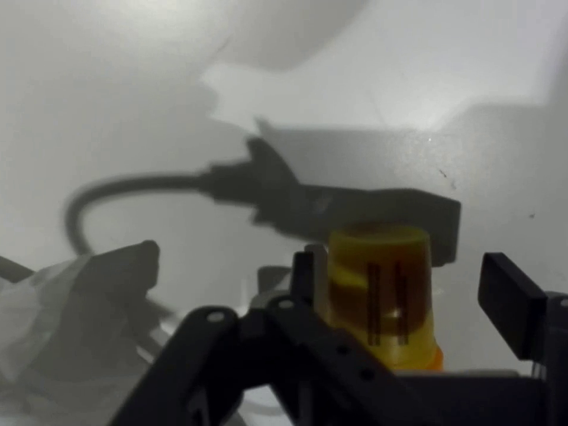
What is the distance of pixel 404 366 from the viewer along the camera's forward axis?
0.503 feet

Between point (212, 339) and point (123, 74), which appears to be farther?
point (123, 74)

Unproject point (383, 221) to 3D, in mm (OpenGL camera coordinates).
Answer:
(43, -4, -185)

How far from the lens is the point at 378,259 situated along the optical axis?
0.153 metres

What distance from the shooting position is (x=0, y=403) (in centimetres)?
12.8

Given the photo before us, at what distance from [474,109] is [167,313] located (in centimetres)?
15.9

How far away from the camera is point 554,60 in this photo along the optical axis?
164mm

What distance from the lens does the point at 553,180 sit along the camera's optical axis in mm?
180

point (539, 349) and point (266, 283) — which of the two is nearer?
point (539, 349)

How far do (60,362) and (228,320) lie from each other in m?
0.079

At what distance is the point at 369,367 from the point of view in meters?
0.088

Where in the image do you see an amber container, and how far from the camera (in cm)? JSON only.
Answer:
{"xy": [383, 287], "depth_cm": 15.3}

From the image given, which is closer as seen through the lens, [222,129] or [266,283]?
[222,129]

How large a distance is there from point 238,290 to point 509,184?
12.8cm

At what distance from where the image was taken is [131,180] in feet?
0.591

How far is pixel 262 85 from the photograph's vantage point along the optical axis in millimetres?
168

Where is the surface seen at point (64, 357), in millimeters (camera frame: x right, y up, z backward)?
(-76, -51, -158)

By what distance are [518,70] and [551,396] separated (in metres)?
0.135
